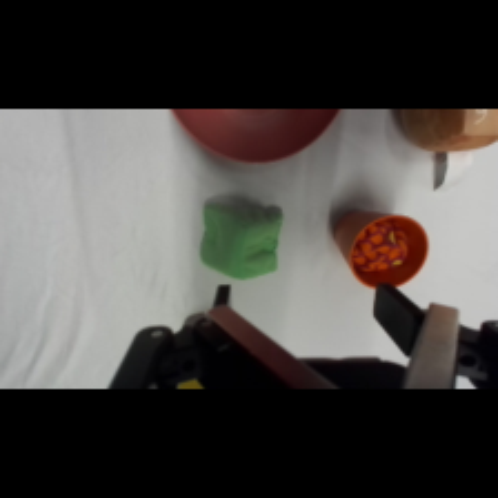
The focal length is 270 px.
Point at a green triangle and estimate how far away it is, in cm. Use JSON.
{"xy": [241, 234], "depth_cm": 29.7}
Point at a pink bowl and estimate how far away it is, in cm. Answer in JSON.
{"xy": [256, 130], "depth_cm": 29.0}
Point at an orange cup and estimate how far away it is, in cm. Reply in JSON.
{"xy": [381, 247], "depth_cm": 28.2}
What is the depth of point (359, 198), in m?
0.338
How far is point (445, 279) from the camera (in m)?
0.379
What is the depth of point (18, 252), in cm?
33.7
